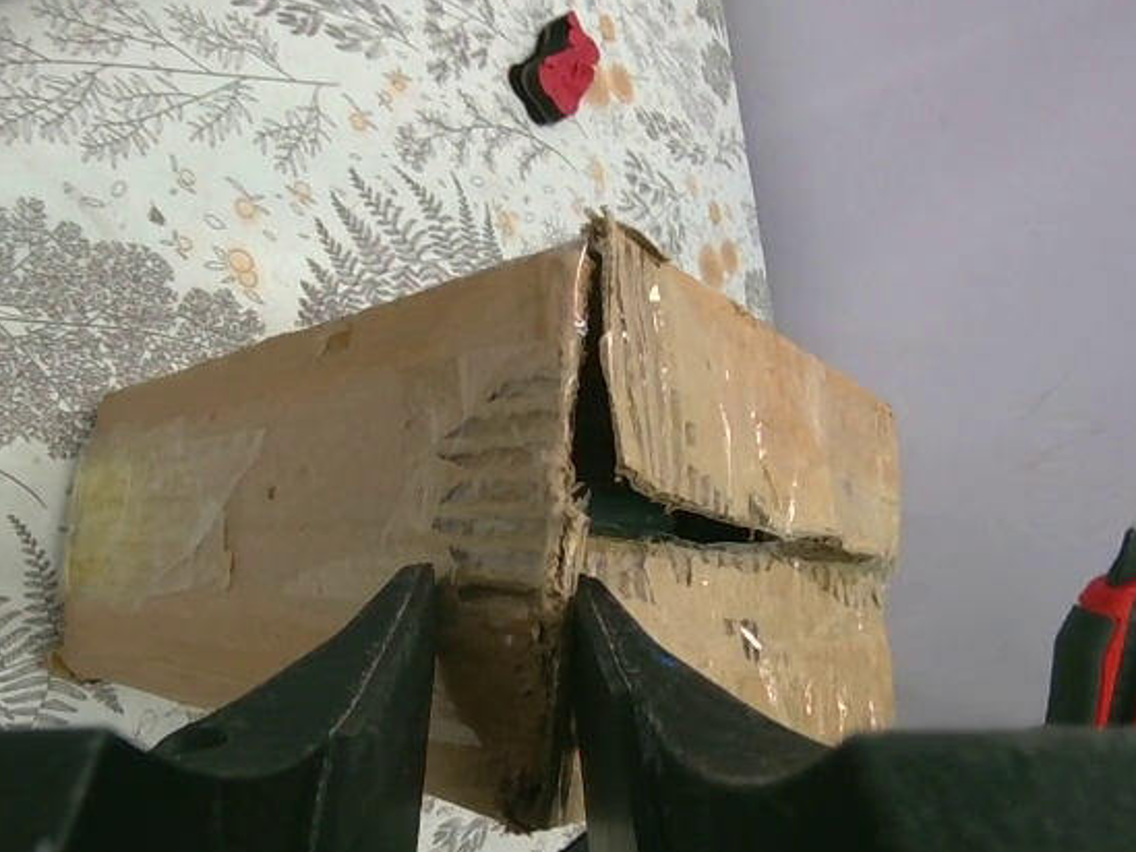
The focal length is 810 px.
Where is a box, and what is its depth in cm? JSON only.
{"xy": [565, 412], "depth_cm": 13.6}
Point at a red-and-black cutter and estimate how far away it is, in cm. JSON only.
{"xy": [1114, 660], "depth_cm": 24.2}
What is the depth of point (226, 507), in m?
0.205
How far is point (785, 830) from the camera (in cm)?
3.7
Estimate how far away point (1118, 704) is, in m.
0.248
